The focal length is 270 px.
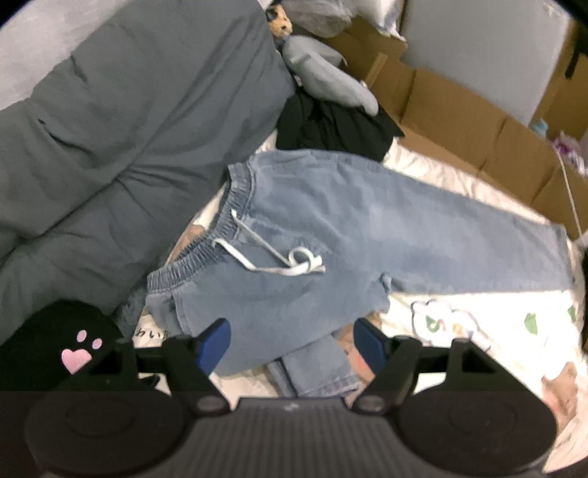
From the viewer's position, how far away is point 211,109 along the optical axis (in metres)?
0.41

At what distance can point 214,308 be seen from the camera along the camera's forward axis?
35.7cm

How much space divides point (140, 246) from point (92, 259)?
0.298 ft

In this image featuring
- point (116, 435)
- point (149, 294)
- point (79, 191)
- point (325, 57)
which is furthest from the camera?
point (325, 57)

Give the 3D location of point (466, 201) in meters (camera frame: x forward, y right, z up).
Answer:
(0.556, 0.407, 0.114)

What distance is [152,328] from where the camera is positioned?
0.39 metres

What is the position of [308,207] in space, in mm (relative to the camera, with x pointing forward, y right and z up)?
(497, 22, 76)

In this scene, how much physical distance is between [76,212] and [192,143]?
22.5 centimetres

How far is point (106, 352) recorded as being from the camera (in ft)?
0.23

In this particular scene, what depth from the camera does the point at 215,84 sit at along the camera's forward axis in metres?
0.40

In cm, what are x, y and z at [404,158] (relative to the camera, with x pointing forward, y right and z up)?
(62.4, 26.9, 22.8)

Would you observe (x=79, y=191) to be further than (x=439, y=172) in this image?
No

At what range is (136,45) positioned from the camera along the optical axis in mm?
252

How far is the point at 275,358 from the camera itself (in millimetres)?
332

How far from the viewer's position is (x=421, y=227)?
508 millimetres

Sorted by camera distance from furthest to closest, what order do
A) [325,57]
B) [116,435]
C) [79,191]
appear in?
[325,57]
[79,191]
[116,435]

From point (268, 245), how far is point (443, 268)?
0.33 metres

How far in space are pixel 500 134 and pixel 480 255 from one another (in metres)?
0.39

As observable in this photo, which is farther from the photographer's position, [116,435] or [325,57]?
[325,57]

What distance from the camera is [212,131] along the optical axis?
0.44 meters

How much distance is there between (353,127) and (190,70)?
0.35 m

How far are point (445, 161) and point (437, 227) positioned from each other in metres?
0.28
